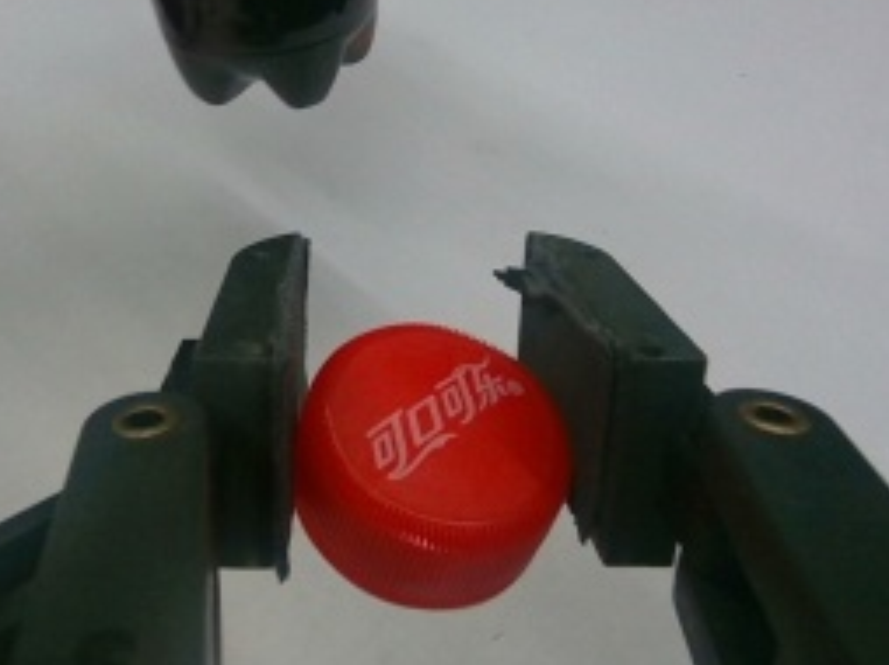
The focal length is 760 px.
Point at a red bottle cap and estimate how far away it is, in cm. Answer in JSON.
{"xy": [432, 467], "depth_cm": 7.9}
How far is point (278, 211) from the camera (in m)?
0.291
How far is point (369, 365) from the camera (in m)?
0.088
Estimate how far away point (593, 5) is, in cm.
36.5
